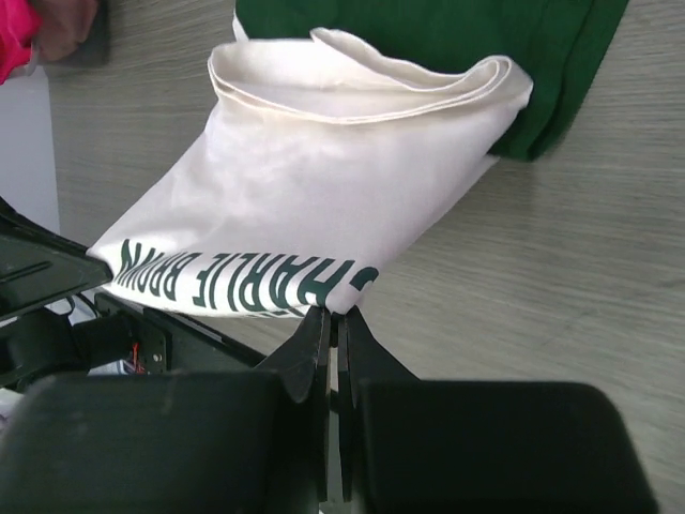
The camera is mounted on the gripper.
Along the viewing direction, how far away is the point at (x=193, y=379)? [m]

0.034 metres.

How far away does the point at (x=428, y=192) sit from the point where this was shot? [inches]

8.3 inches.

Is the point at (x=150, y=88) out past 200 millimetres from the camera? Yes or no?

Yes.

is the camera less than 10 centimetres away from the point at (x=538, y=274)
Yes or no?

No.

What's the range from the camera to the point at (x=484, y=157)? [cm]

24.6 centimetres.

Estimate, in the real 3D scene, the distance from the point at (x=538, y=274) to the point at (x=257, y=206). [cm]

16.8 centimetres.

